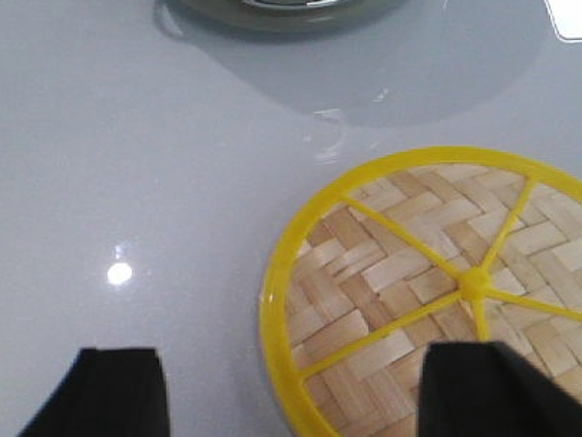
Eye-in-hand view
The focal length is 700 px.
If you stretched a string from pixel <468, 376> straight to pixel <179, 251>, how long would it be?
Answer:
about 34.5 cm
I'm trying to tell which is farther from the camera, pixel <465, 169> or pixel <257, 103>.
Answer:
pixel <257, 103>
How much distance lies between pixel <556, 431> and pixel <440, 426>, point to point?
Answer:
about 1.9 cm
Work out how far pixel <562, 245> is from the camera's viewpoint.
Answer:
about 39.0 cm
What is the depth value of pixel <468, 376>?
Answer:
about 10.0 cm
